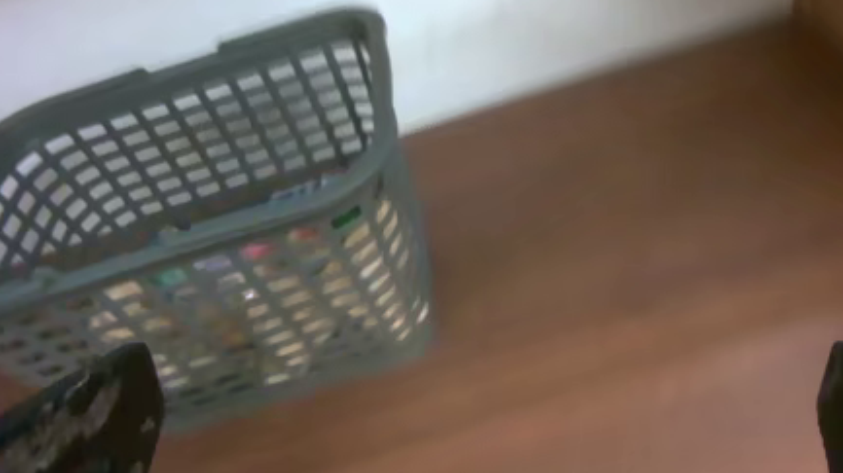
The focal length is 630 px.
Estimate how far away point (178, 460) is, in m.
0.62
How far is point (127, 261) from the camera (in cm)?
45.4
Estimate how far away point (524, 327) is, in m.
0.65
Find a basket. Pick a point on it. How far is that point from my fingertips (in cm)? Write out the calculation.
Where the fingertips would meet: pixel (495, 375), depth ≈ 9.5 cm
Basket: pixel (176, 213), depth ≈ 76.4 cm
Forward = object depth - fingertip depth = 76.4 - 9.5 = 66.9 cm
Right of the fingertips ≈ -38.9 cm
Down from the fingertips ≈ 4.9 cm
Distance = √(forward² + right² + down²) = √(66.9² + (-38.9)² + 4.9²) = 77.5 cm
